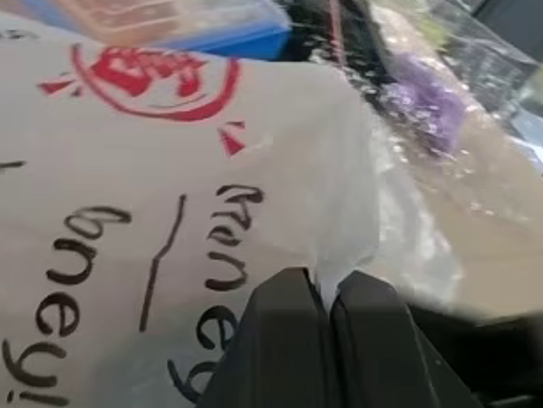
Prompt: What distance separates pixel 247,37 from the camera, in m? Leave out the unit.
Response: 0.387

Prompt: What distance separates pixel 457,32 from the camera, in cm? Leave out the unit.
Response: 66.2

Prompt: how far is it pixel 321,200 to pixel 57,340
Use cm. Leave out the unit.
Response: 5.2

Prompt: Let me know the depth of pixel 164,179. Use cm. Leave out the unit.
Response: 11.8

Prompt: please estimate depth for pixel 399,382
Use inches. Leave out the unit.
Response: 2.8

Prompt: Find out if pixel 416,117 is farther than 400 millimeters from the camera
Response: yes

